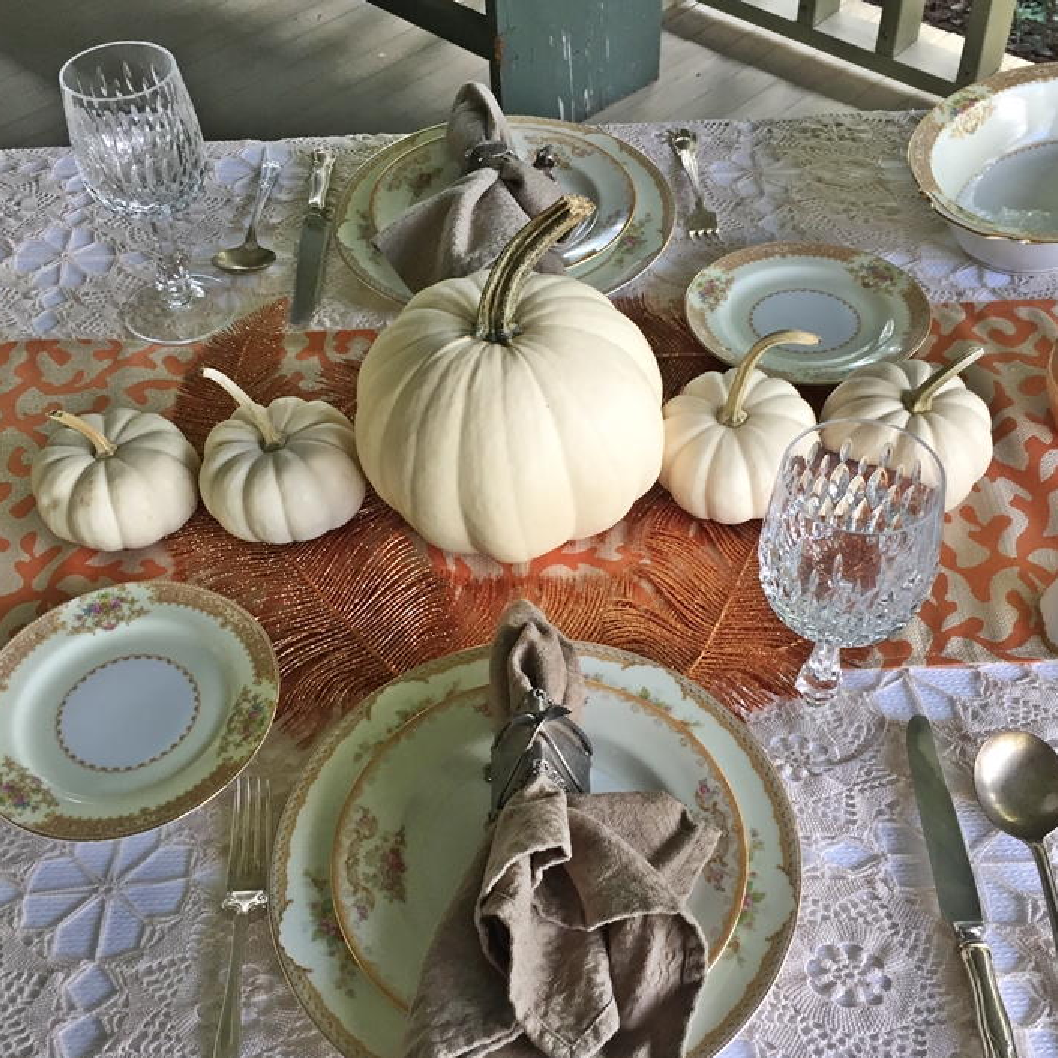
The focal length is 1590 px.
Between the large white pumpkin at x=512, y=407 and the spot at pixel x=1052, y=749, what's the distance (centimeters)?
33.4

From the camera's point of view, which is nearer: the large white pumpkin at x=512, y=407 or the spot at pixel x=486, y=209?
large white pumpkin at x=512, y=407

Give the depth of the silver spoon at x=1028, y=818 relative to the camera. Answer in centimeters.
79.9

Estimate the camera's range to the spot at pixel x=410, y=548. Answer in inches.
36.9

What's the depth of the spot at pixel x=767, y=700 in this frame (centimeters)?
85.8

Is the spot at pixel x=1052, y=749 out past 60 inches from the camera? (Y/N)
N

